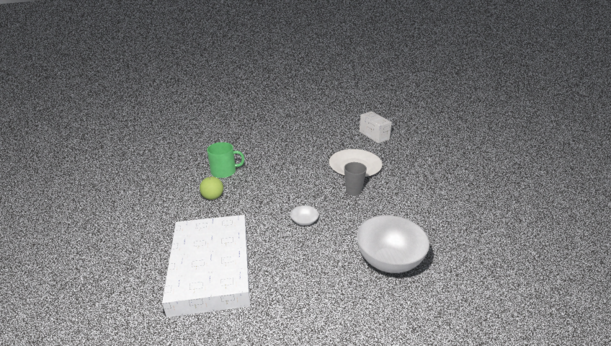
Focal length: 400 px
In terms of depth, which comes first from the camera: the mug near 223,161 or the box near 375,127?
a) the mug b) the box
a
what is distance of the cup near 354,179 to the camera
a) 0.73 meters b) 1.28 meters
b
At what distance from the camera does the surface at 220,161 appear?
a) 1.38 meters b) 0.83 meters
a
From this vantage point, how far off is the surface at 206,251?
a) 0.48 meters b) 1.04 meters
b
